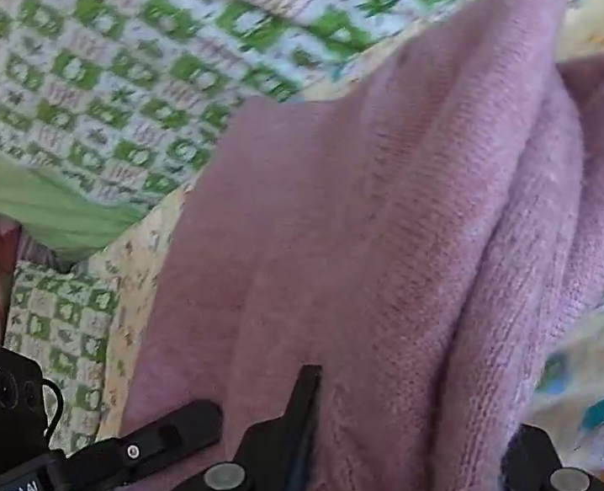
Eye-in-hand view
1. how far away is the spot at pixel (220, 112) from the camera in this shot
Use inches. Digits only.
17.5
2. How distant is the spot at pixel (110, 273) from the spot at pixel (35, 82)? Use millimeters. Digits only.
340
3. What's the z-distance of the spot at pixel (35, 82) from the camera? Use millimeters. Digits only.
430
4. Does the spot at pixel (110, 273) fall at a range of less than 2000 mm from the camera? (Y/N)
Y
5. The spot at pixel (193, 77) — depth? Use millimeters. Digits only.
404
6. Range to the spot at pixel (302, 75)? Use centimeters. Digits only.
37.8
